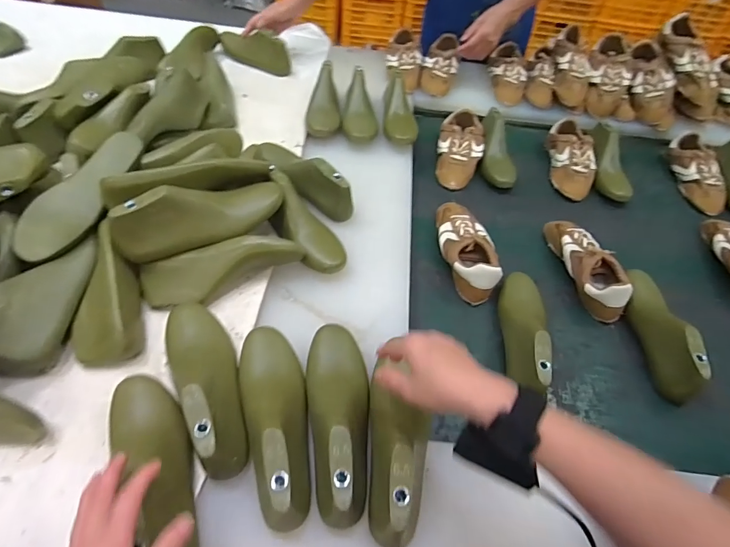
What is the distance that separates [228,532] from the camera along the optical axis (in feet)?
1.41

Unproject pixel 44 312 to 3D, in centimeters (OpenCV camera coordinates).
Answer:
(-42.0, 5.1, 53.1)

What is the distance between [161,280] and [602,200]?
0.91 meters

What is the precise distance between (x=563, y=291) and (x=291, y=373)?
504 mm

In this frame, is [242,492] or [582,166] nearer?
[242,492]

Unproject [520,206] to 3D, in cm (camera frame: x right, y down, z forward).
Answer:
(33.4, -14.5, 87.1)

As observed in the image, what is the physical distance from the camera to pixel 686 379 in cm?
59.6

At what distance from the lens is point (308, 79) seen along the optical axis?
1061mm

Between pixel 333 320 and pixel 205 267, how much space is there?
0.20 m

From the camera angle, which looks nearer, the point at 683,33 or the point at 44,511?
the point at 44,511

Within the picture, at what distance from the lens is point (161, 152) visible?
2.344ft

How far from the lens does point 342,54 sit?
3.718 ft

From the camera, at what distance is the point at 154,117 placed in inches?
30.04

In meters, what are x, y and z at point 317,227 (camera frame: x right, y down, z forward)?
(-0.079, -0.075, 0.664)

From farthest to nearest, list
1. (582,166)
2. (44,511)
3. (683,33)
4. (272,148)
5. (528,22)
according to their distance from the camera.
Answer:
(528,22)
(683,33)
(582,166)
(272,148)
(44,511)

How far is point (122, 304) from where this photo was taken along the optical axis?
547 mm

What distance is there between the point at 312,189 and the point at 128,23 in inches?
38.02

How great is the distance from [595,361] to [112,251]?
751 millimetres

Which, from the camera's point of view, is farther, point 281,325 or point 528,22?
point 528,22

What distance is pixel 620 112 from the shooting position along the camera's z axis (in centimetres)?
105.7

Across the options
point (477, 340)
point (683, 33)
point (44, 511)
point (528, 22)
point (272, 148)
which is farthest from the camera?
point (528, 22)

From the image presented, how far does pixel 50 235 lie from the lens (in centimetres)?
59.3

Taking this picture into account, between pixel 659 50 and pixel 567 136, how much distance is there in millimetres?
395
